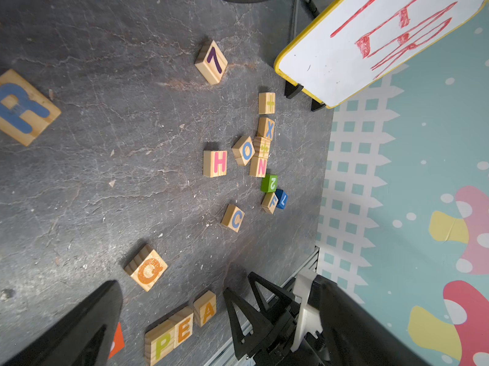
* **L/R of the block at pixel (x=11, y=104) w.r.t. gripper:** left
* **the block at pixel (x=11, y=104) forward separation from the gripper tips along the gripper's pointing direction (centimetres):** 6.0
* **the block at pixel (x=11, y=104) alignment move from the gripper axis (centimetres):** 11.8 to the left; 7.0 up
